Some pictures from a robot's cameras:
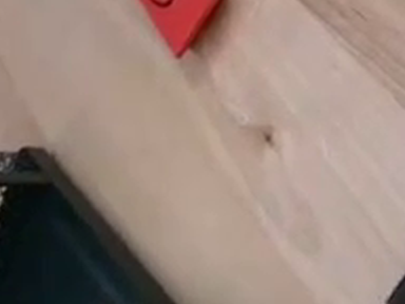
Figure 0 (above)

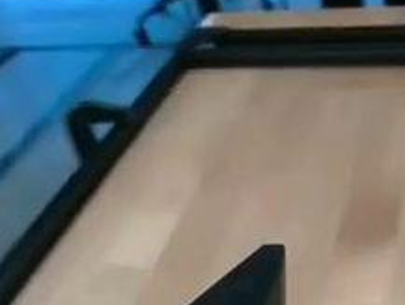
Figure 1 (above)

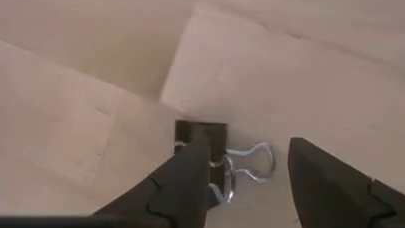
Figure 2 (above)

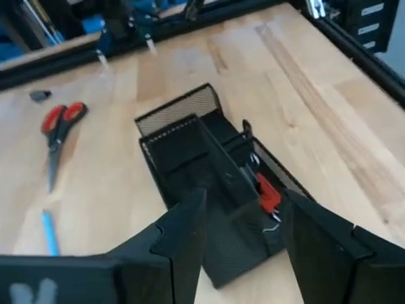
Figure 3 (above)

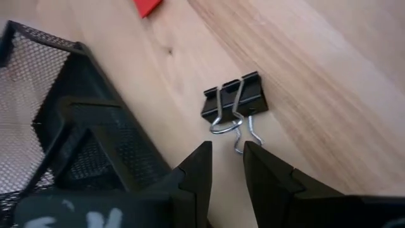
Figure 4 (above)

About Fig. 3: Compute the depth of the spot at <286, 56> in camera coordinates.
About 43.4 centimeters.
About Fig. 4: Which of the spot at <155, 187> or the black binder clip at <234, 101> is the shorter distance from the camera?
It's the spot at <155, 187>.
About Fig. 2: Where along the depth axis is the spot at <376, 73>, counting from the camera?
Somewhere near 12.3 centimeters.
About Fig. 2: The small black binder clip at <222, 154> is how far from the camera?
It's 13.4 centimeters away.
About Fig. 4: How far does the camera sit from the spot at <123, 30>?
16.5 centimeters, roughly.
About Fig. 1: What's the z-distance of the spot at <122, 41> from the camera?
About 328.8 centimeters.
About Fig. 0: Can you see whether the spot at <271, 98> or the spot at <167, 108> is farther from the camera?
The spot at <167, 108> is farther.
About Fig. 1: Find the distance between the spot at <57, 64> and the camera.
I'd estimate 317.9 centimeters.
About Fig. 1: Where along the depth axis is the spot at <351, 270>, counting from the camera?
Maybe 43.3 centimeters.
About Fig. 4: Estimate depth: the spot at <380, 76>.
Its depth is about 8.6 centimeters.
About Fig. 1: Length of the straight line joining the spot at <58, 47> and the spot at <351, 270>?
About 315.4 centimeters apart.
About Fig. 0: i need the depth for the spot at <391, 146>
13.6 centimeters from the camera.
